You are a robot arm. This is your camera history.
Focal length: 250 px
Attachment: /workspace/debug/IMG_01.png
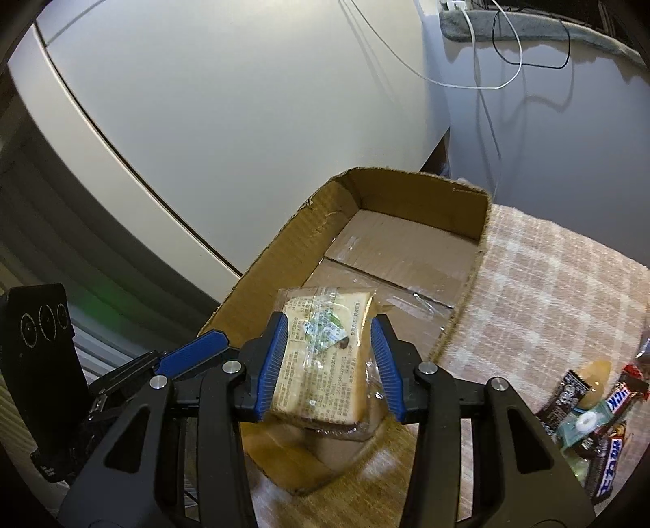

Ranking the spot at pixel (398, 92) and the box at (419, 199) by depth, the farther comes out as the spot at pixel (398, 92).
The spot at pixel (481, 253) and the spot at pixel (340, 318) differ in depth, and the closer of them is the spot at pixel (481, 253).
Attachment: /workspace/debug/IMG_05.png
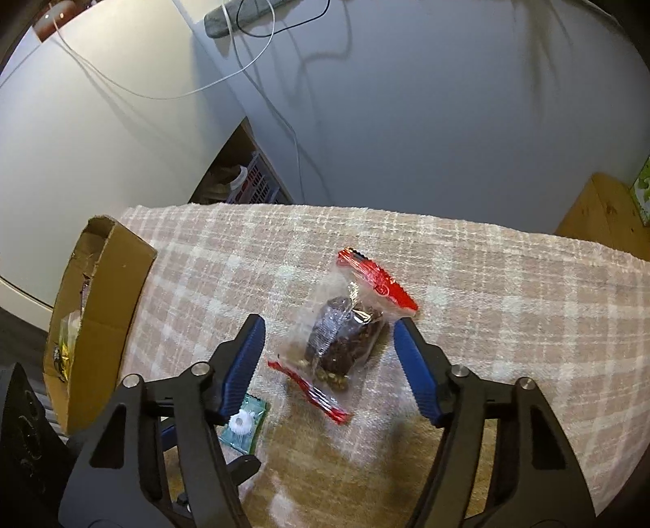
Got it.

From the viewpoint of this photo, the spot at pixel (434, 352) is 8.1 cm away.
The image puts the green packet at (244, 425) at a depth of 12.5 cm.
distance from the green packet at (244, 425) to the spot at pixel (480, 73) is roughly 60.0 cm
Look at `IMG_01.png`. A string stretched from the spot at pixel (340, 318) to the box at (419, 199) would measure 13.8 cm.
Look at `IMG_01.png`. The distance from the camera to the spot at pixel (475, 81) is 40.0 cm.
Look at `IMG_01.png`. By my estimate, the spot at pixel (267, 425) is 18.2 cm from the camera.
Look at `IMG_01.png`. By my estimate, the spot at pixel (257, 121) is 23.2 cm from the camera.
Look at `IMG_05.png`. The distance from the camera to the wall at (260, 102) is 54.3 cm.
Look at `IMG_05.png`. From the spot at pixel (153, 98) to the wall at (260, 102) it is 28.6 cm.
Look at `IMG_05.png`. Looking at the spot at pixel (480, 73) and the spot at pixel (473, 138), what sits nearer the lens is the spot at pixel (480, 73).
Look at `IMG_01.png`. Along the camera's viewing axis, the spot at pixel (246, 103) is 21.5 cm out.
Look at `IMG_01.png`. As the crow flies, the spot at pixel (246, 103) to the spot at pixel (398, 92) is 30.0 cm.
